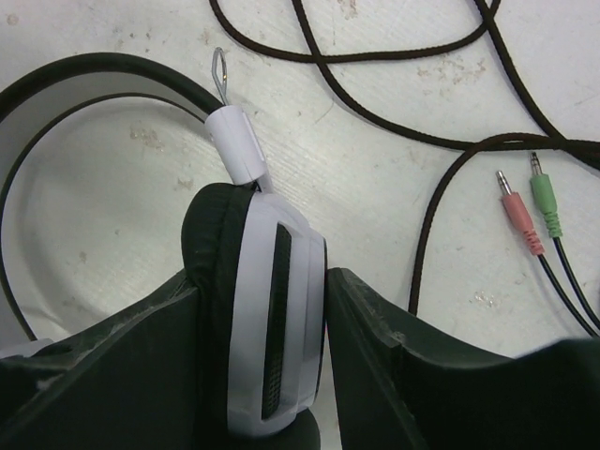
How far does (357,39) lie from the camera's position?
0.745 ft

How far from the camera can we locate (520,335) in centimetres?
22.6

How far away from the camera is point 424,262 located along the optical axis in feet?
0.738

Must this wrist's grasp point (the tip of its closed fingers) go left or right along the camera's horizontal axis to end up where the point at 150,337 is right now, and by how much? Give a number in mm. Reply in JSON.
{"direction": "left", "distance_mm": 18}

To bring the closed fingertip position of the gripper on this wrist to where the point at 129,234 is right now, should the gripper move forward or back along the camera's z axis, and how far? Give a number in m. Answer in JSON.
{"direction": "forward", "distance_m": 0.067}

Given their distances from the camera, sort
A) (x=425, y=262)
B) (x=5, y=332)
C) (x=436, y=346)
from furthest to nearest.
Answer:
(x=425, y=262) > (x=5, y=332) > (x=436, y=346)

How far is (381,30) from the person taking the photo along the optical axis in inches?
8.97

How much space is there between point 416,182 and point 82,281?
19.0 centimetres

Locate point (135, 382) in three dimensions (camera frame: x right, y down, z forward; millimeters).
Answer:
(-29, 27, 69)

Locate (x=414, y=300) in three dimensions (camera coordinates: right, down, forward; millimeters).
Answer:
(61, 40, 221)

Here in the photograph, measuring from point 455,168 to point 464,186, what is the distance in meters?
0.014

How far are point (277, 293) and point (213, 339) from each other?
0.078ft

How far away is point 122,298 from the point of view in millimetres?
215

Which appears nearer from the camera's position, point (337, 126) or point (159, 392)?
point (159, 392)

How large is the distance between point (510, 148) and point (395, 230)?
7.7 cm

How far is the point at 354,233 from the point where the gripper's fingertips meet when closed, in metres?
0.086

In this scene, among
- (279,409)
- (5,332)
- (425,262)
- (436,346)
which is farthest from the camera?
(425,262)

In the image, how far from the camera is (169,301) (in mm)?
100

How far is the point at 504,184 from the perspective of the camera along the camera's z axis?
227 mm

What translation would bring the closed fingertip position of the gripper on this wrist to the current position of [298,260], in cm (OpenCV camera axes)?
(1.2, -0.6, -1.3)

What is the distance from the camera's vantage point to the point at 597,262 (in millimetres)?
230

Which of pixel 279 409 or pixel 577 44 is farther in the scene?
pixel 577 44

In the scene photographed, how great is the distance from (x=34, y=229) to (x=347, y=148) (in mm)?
177

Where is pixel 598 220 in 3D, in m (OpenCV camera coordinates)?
(0.163, -0.002, 0.231)

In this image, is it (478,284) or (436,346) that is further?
(478,284)

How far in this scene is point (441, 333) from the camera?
3.44 inches

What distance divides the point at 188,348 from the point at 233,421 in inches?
1.22
